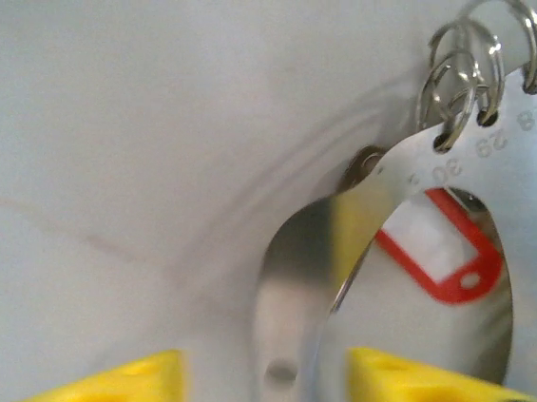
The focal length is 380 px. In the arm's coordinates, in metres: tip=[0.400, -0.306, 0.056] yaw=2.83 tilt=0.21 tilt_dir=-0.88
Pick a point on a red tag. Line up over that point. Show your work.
Red tag: at (438, 249)
Spot straight below the gripper: (279, 309)
Offset right in the image ≈ 0.046 m
Offset up in the image ≈ 0.021 m
Image right, in the arm's axes = (cos(yaw), sin(yaw)) = (cos(2.83), sin(2.83)) = (-0.952, 0.307)
Image up, in the arm's axes = (-sin(yaw), cos(yaw)) = (-0.307, -0.952)
Move = offset right × image right + offset up × image up = 0.046 × (-0.952, 0.307) + 0.021 × (-0.307, -0.952) = (-0.050, -0.006) m
Goal = tip + move = (0.400, -0.306) + (-0.050, -0.006) = (0.350, -0.312) m
Length of the move = √((-0.050)² + (-0.006)²) = 0.050 m
Already lined up (within 0.02 m)? 0.050 ≥ 0.02, so no
